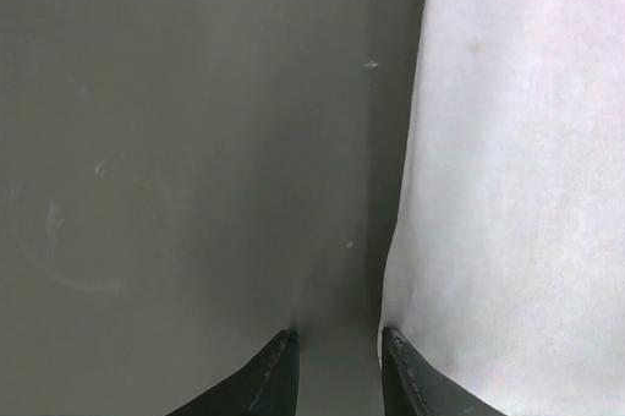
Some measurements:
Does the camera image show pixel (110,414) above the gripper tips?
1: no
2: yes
1
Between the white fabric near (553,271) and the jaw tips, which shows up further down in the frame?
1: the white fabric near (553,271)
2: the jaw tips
2
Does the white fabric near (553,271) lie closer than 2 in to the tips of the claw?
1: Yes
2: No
2
